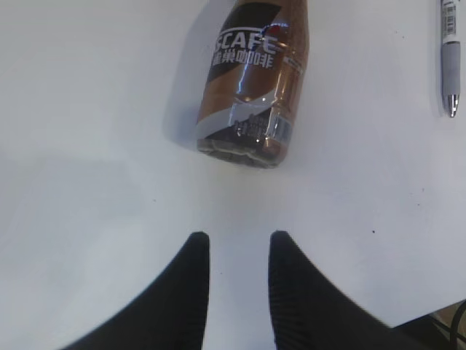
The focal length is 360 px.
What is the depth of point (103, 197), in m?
0.238
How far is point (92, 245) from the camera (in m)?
0.236
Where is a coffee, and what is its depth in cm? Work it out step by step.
Position in the image: (250, 80)
Edges: (209, 68), (301, 88)
Apparent size = √((301 - 209)² + (88 - 68)²) = 94 px
True size ≈ 5.5 cm
Distance from the camera = focal length · true size / apparent size = 360 · 5.5 / 94 = 21.1 cm
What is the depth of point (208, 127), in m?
0.198
